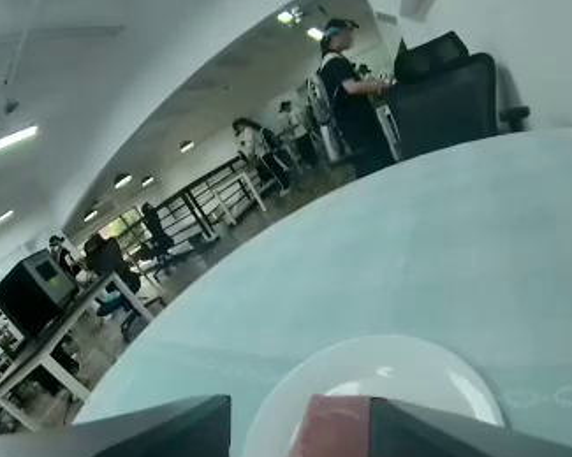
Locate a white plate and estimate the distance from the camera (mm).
(440,364), 137 mm
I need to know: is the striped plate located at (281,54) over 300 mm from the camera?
no striped plate in this image
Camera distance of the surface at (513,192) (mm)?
261
